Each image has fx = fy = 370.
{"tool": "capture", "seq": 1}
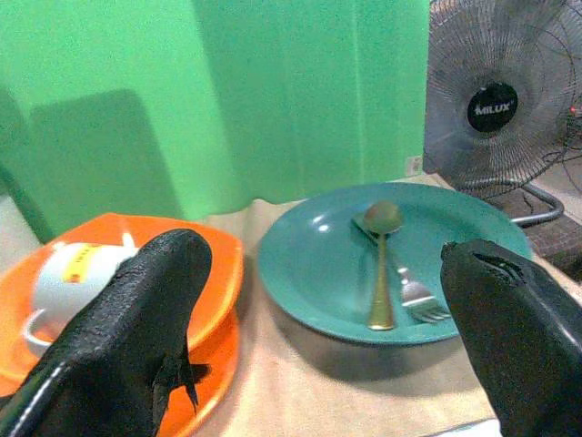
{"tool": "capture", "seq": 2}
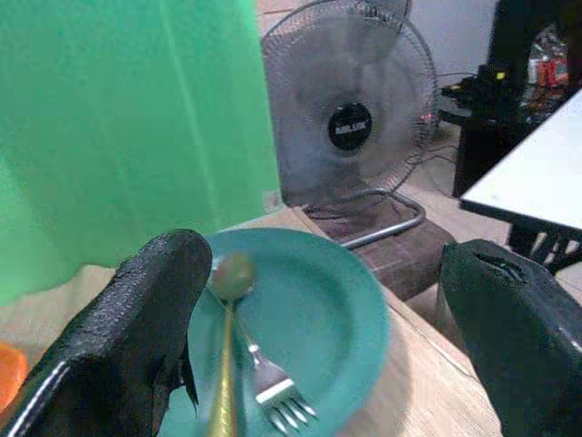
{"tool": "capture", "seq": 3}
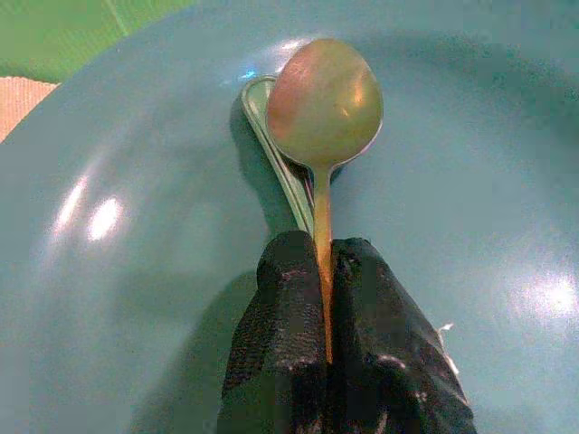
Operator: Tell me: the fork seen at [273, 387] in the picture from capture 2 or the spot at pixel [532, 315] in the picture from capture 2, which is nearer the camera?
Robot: spot at pixel [532, 315] in the picture from capture 2
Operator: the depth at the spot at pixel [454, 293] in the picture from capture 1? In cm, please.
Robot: 9.4
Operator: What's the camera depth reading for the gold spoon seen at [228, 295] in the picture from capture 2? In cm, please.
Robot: 31.6
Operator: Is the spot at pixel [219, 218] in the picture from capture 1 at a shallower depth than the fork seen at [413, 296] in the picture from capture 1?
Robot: no
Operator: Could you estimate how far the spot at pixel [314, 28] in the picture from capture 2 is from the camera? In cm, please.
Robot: 66.2
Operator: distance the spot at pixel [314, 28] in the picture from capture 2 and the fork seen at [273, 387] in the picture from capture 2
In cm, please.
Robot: 61.6
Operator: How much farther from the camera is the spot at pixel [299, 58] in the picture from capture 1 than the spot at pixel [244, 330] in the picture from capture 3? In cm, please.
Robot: 35.0
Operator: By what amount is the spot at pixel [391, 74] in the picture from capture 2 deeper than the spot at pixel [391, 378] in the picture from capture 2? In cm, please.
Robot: 47.6
